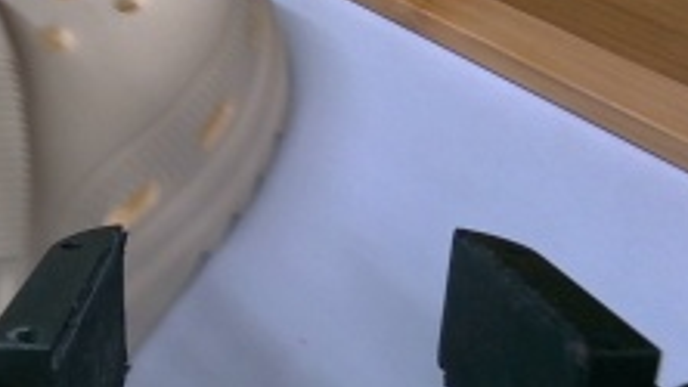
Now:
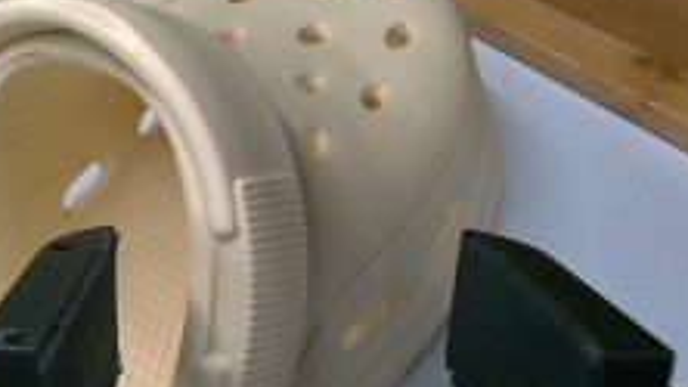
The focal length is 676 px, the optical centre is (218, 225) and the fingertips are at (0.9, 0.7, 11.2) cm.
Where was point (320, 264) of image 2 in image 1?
[61, 147]
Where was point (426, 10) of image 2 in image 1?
out of view
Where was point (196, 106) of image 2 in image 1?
out of view
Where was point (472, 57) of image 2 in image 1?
out of view
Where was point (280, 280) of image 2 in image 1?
out of view
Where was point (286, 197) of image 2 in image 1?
out of view
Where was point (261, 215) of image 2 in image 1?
out of view
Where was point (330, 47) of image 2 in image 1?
out of view
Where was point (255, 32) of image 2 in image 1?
out of view
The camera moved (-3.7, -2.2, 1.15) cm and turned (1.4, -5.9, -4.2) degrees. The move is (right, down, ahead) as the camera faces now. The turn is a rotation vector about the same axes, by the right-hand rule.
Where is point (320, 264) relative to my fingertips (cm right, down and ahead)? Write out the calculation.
Same point in image 1: (61, 147)
Lens distortion: small
With the camera's turn undone = (61, 147) rotated by (-1.4, 5.9, 4.2) degrees = (139, 156)
Shift in x = 139 - 320 = -181 px
Pixels from centre = 139 - 218 = -79 px
Depth = (focal length × move right - pixels from centre × move ahead) / shift = (676 × (-3.7) - (-79) × 1.15) / (-181) = (-2501.2 - (-90.85)) / (-181) = -2410.35 / (-181) = 13.3 cm
Right of the camera = (x - centre x) × depth / focal length = (320 - 218) × 13.3 / 676 = 2.0 cm
Down from the camera = (y - centre y) × depth / focal length = (264 - 225) × 13.3 / 676 = 0.8 cm
Offset = (right, down, depth) - fingertips = (2.0, 0.8, 13.3) - (0.9, 0.7, 11.2) = (1.1, 0.1, 2.1) cm
Between the fingers? no
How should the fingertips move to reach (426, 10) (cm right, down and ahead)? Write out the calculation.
Same point in image 1: out of view, so can't triangulate
Estimated depth ≈ 17.4 cm
Right of the camera = (x - centre x) × depth / focal length = (426 - 218) × 17.4 / 676 = 5.4 cm
Down from the camera = (y - centre y) × depth / focal length = (10 - 225) × 17.4 / 676 = -5.5 cm
Offset = (right, down, depth) - fingertips = (5.4, -5.5, 17.4) - (0.9, 0.7, 11.2) = (4.5, -6.2, 6.2) cm
Between the fingers? no
